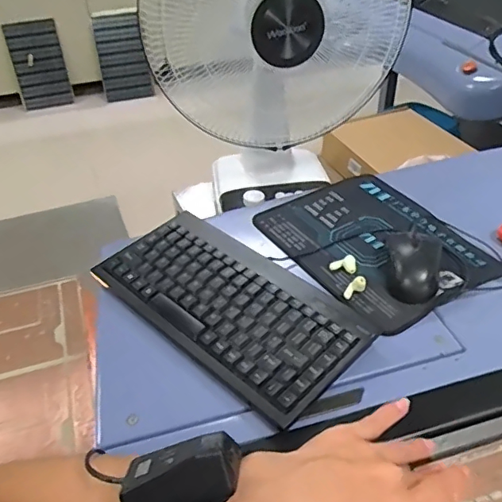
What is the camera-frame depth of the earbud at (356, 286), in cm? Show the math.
Edge pixels: (365, 278), (345, 299)
Actual span across the line of sight: about 3.2 cm
Apparent span = sqrt((365 - 345)^2 + (299 - 278)^2) = 29 px
Focal length: about 520 px
Depth = focal length * actual span / apparent span = 520 * 3.2 / 29 = 57.4 cm
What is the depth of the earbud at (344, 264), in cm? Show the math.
Edge pixels: (328, 265), (356, 265)
Actual span across the line of sight: about 3.3 cm
Apparent span = 356 - 328 = 28 px
Depth = focal length * actual span / apparent span = 520 * 3.3 / 28 = 61.3 cm
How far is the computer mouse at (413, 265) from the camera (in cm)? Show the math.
Edge pixels: (414, 227), (413, 304)
Actual span across the line of sight: about 8.7 cm
Apparent span = sqrt((414 - 413)^2 + (304 - 227)^2) = 77 px
Depth = focal length * actual span / apparent span = 520 * 8.7 / 77 = 58.8 cm
